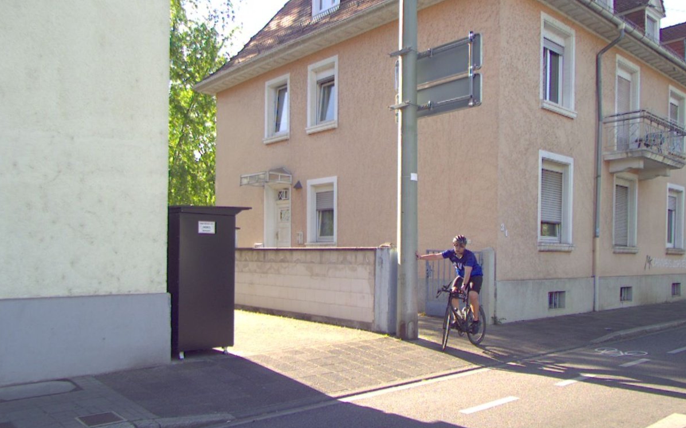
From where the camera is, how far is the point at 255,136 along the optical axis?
1915cm

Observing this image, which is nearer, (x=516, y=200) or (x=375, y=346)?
(x=375, y=346)

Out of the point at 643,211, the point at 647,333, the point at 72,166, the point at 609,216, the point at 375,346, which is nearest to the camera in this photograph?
the point at 72,166

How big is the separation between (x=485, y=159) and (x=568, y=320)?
12.8ft

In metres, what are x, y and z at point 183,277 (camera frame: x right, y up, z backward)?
(-2.08, -0.79, -7.26)

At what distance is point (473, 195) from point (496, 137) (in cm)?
129

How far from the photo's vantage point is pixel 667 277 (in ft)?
62.0

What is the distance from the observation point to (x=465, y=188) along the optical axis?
13.0 m

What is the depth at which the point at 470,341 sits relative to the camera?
9609 mm

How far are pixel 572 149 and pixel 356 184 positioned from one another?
5.46 meters

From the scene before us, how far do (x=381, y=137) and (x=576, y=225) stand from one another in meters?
5.33

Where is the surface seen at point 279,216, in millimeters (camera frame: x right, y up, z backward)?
(-2102, -92, -18583)

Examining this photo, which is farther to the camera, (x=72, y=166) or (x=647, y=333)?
(x=647, y=333)

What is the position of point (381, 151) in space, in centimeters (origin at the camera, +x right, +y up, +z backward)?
(98, 154, -1488)

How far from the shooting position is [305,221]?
1706 centimetres

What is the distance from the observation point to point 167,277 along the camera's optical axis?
7388 millimetres

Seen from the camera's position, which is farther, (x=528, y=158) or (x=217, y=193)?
(x=217, y=193)

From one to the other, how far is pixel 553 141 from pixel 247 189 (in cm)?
985

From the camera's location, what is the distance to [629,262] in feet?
55.7

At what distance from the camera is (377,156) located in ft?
49.2

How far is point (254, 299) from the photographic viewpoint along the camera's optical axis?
1285cm

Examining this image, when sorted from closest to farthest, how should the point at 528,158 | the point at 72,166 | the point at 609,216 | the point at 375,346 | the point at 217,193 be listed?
the point at 72,166 → the point at 375,346 → the point at 528,158 → the point at 609,216 → the point at 217,193

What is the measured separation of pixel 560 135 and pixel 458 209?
3.35m
